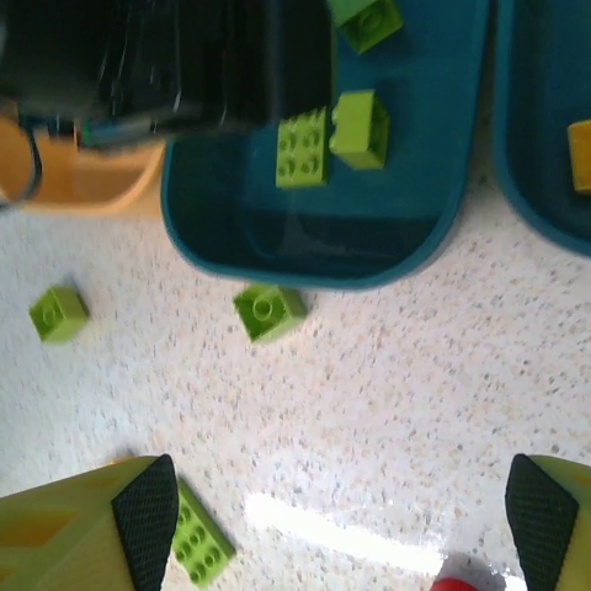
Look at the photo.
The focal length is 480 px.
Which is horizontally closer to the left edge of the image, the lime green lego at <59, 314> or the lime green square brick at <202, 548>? the lime green lego
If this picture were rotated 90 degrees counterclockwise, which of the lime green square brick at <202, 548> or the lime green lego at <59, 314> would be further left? the lime green lego
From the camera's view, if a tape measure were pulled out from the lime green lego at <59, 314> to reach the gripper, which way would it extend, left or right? right
